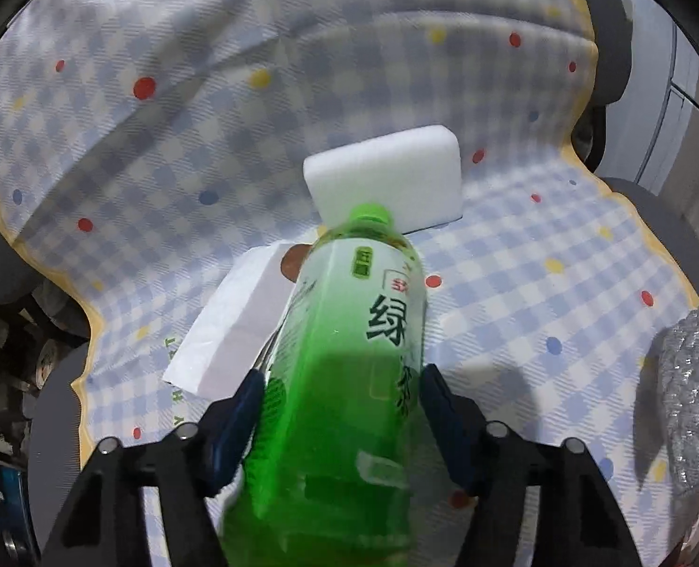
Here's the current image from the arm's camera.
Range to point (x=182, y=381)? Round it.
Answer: Approximately 0.14 m.
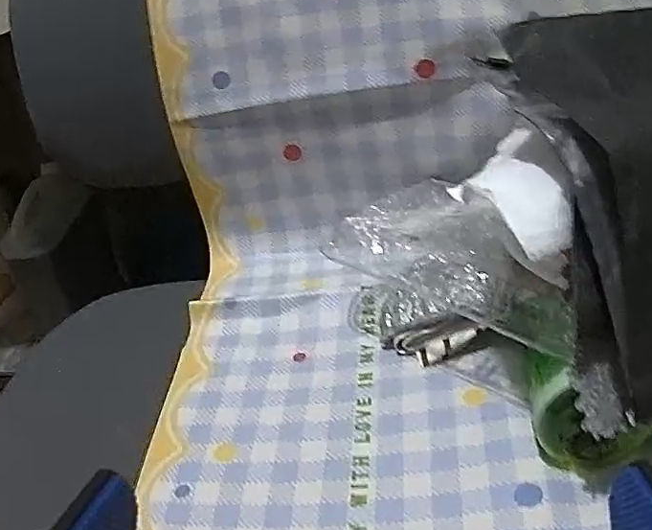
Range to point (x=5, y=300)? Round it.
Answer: Approximately 1.06 m.
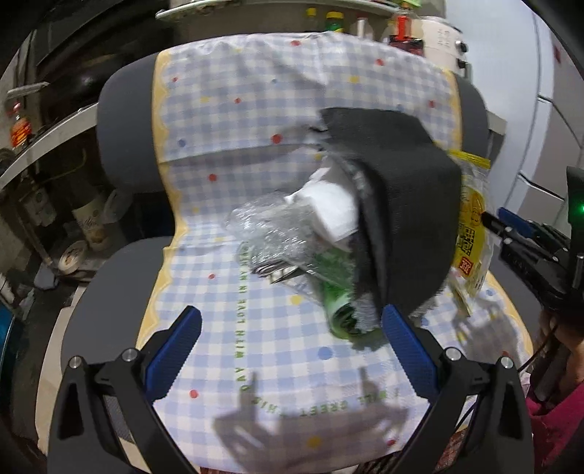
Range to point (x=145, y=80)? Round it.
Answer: Approximately 0.25 m.
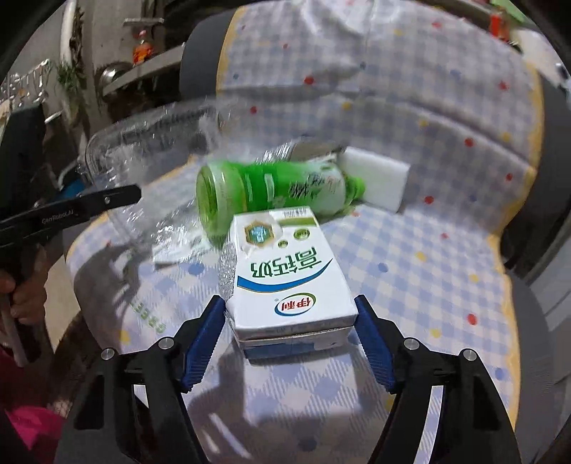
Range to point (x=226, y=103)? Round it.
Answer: Approximately 0.36 m.
